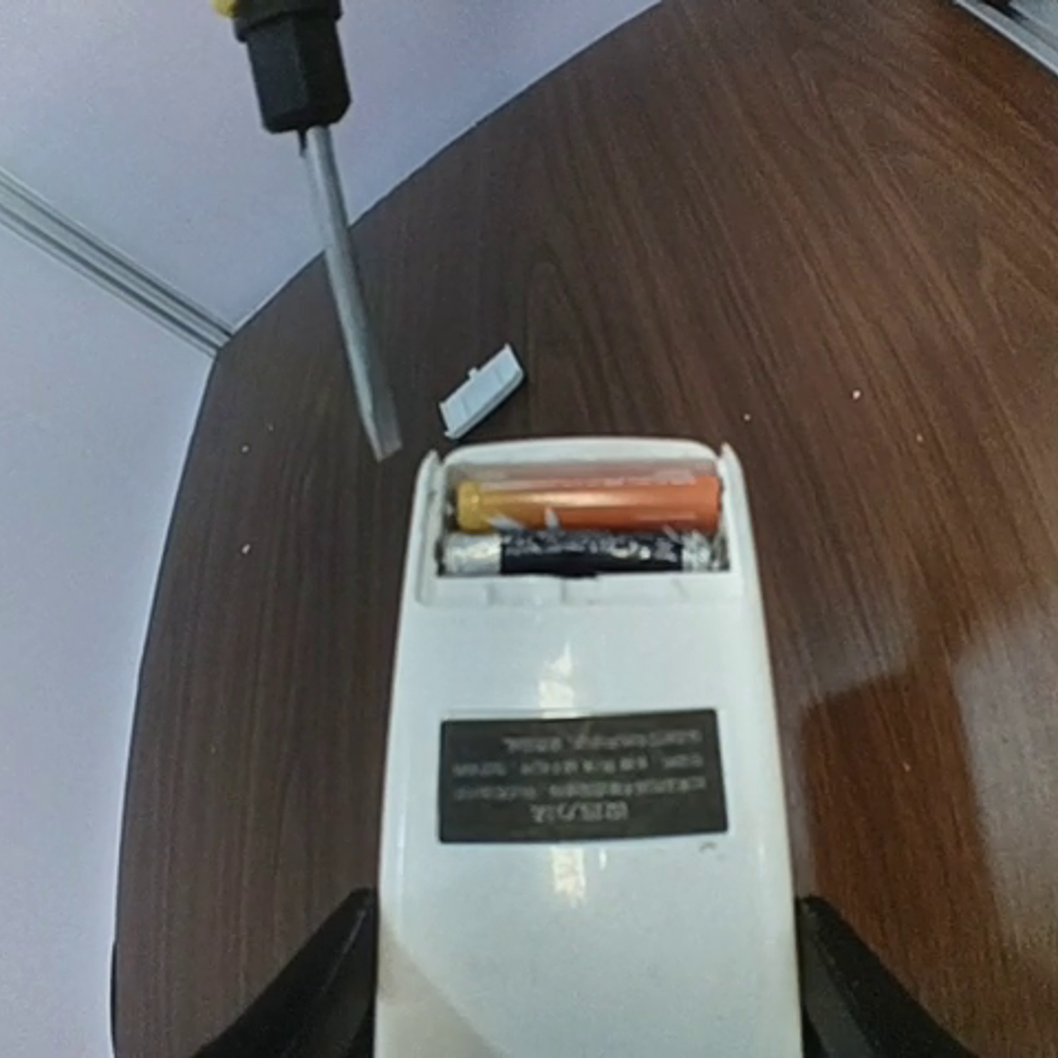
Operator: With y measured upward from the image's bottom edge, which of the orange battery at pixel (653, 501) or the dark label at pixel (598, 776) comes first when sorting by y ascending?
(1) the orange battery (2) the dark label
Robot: (2) the dark label
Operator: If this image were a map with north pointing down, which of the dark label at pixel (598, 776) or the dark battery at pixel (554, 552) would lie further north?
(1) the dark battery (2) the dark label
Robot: (2) the dark label
